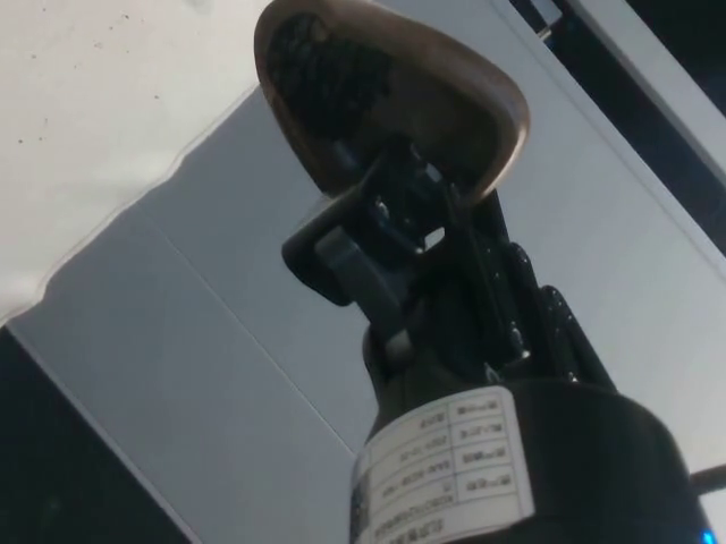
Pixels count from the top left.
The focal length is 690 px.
Range to pixel (614, 130)? Give it in metres.

1.30 m

How far into the scene is pixel (126, 418), counting from the camera? Give it in metres.

1.52 m

Judging from the image, how far is pixel (614, 130) from pixel (126, 418)? Give it in metres.

1.17 m

in the picture how much farther away pixel (705, 43) is than pixel (517, 37)
Give it in metres.

0.41 m

